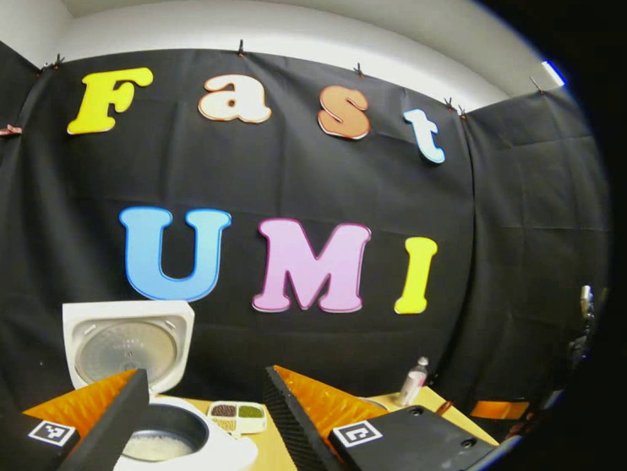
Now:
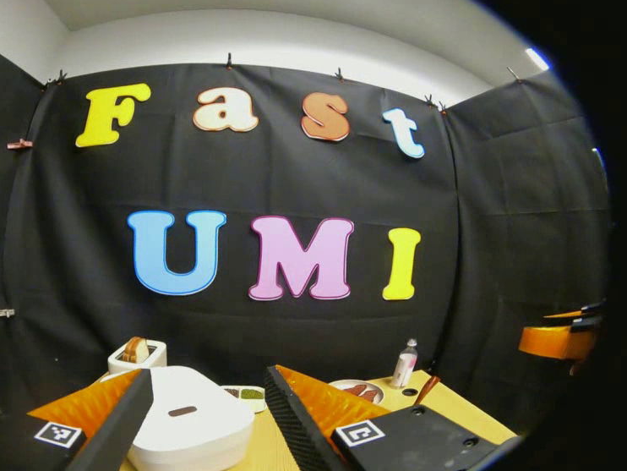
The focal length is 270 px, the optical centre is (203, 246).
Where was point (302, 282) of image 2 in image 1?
[312, 293]
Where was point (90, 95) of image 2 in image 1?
[87, 79]
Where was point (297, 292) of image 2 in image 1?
[305, 303]
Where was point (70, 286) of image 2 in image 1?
[56, 287]
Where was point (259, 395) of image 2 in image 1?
[258, 411]
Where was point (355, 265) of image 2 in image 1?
[369, 276]
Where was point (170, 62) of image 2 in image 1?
[176, 47]
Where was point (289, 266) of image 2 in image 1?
[298, 275]
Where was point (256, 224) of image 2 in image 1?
[264, 227]
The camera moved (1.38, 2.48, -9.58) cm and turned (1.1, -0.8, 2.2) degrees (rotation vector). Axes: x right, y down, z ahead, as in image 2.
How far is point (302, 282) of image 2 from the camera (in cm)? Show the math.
In image 1: (312, 293)
Lens distortion: too large to triangulate
Estimated depth ≈ 82.2 cm
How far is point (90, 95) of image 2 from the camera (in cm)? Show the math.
In image 1: (87, 79)
Lens distortion: too large to triangulate
Estimated depth ≈ 92.3 cm
